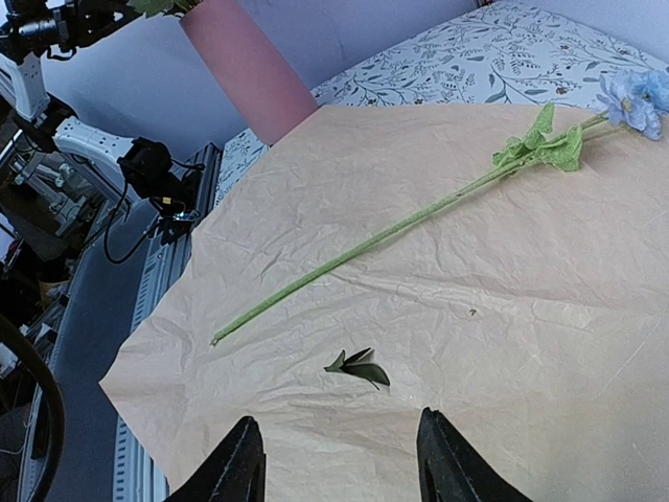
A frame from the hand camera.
Q1. What is the Euclidean distance between the spot at (292,210) and the paper located at (355,303)? Use a full sentence.
A1. The paper located at (355,303) lies at a distance from the spot at (292,210) of about 15.8 cm.

Q2. Given 40 cm, is the spot at (324,372) nearer the camera than that? True or false?
A2. true

Q3. Estimate how far the spot at (127,439) lies from the spot at (399,25) in the physical scene. Use a full sentence.
A3. The spot at (399,25) and the spot at (127,439) are 89.4 cm apart.

Q4. Tell me which of the spot at (292,210) and the paper located at (355,303) is more distant from the lens. Use a full sentence.
A4. Of the pair the spot at (292,210) and the paper located at (355,303), the one farther out is the spot at (292,210).

Q5. Which one is less deep in the scene, the spot at (525,453) or the spot at (220,307)? Use a full sentence.
A5. Of the two, the spot at (525,453) and the spot at (220,307), the one nearest the camera is the spot at (525,453).

Q6. Range to the spot at (127,439)? Use a full sentence.
A6. The spot at (127,439) has a depth from the camera of 34.9 cm.

Q7. farther from camera: the spot at (399,25) or the spot at (65,366)? Use a full sentence.
A7. Of the spot at (399,25) and the spot at (65,366), the camera is farther from the spot at (399,25).

